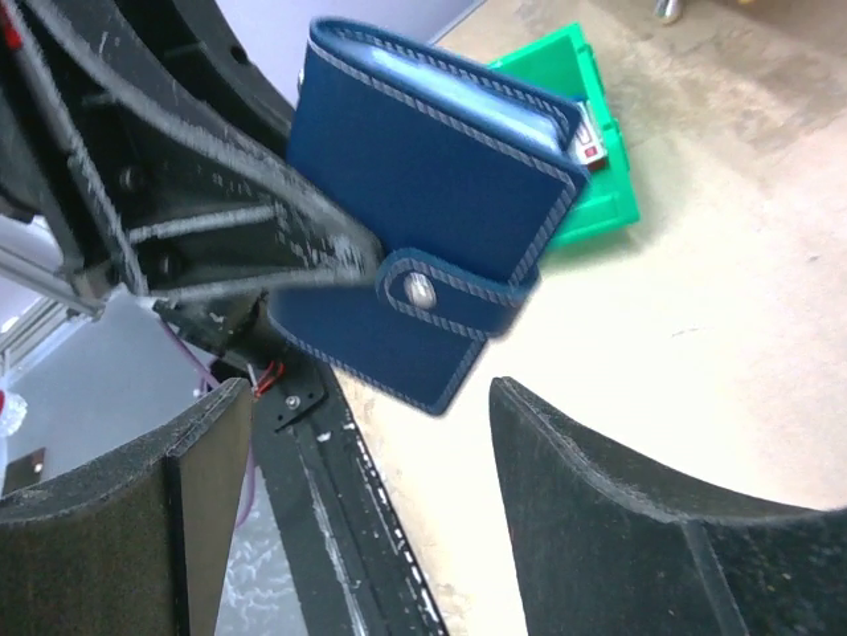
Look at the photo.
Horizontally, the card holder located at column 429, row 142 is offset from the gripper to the right.
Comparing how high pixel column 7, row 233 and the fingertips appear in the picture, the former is higher.
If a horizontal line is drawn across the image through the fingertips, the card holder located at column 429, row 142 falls above it.
